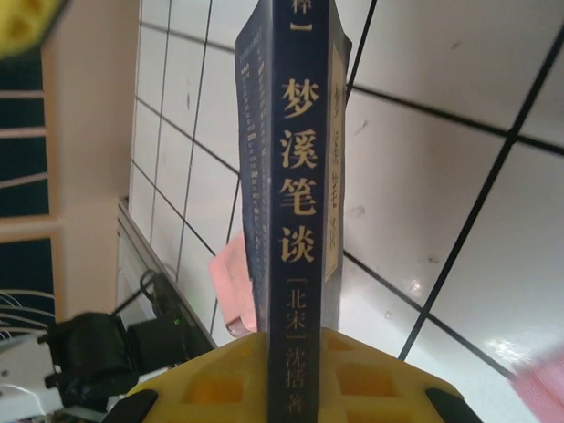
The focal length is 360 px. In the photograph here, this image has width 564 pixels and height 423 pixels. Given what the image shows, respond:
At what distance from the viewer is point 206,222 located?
0.394m

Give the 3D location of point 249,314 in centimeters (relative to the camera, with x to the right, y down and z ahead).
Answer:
(-2.1, 6.8, 23.6)

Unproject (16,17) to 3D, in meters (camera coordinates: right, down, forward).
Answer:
(-0.100, -0.073, 0.136)

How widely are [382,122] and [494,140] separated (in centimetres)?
6.2

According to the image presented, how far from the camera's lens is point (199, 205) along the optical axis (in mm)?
404

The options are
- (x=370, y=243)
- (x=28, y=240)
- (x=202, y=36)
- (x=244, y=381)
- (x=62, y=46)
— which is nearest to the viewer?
(x=244, y=381)

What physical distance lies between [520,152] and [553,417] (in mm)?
115

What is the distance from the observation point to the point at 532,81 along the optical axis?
15.0cm

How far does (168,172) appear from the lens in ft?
1.520

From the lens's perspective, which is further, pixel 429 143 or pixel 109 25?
pixel 109 25

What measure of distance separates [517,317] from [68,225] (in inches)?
26.34

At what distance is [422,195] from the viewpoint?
0.193 m

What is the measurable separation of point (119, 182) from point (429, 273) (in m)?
0.580

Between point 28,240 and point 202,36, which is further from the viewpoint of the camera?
point 28,240

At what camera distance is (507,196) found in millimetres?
161

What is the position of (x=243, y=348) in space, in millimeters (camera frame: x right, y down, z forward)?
(-8, 30, 78)

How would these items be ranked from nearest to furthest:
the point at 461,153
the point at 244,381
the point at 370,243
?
the point at 244,381 < the point at 461,153 < the point at 370,243

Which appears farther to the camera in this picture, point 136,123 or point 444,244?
point 136,123

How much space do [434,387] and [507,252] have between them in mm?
127

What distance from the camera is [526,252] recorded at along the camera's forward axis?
6.16 inches

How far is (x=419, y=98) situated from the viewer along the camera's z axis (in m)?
0.190

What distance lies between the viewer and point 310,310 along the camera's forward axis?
5.5 cm

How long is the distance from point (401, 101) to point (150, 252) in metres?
0.452
